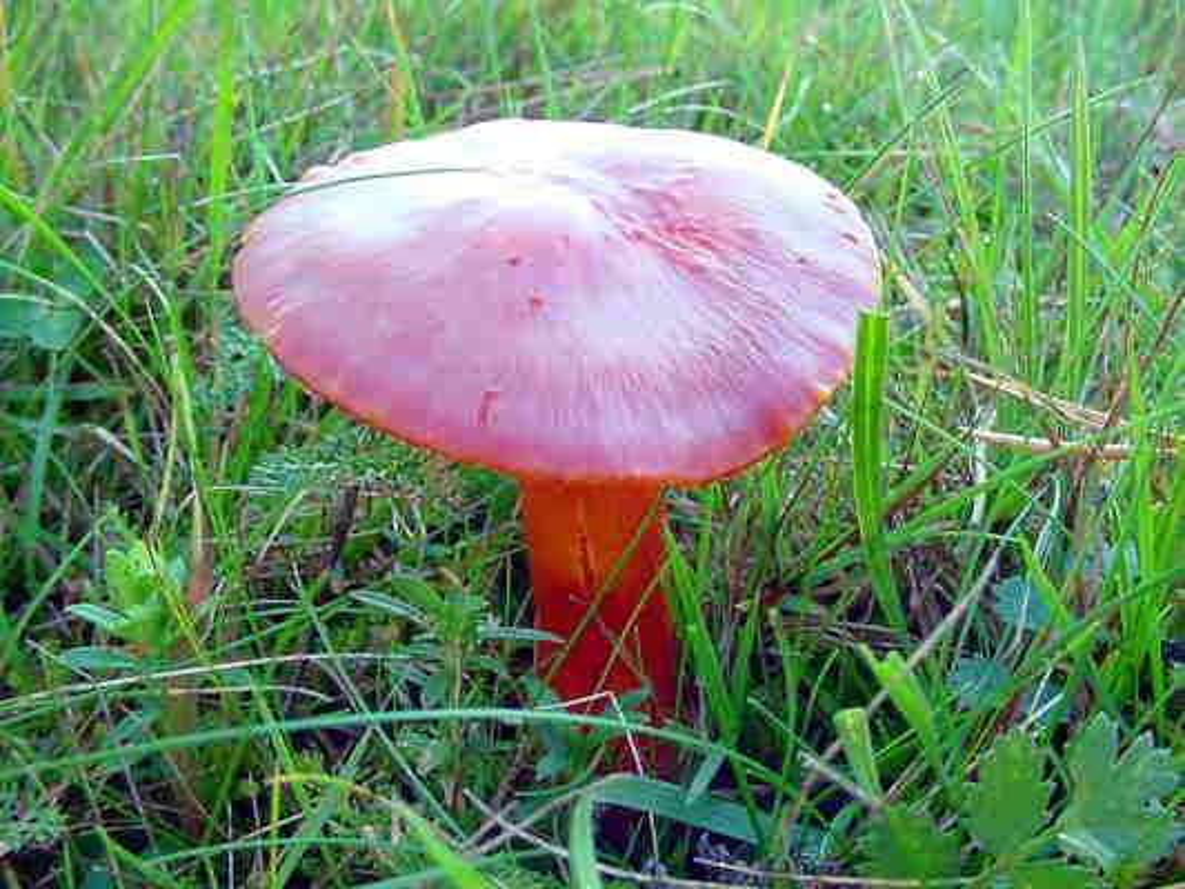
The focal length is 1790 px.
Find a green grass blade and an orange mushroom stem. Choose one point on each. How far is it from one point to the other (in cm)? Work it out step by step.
Green grass blade: at (872, 458), depth ≈ 24.4 cm
Orange mushroom stem: at (601, 592), depth ≈ 25.2 cm
Gap across the image ≈ 4.1 cm
Depth gap = 25.2 - 24.4 = 0.8 cm
Straight-line distance = sqrt(gap across the image^2 + depth gap^2) = sqrt(4.1^2 + 0.8^2) = 4.2 cm
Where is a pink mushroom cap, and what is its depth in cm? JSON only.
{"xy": [568, 298], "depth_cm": 22.5}
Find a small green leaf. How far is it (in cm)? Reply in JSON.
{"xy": [681, 805], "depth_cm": 24.5}
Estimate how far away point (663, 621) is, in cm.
27.3
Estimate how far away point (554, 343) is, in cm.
22.2
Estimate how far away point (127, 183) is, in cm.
33.8
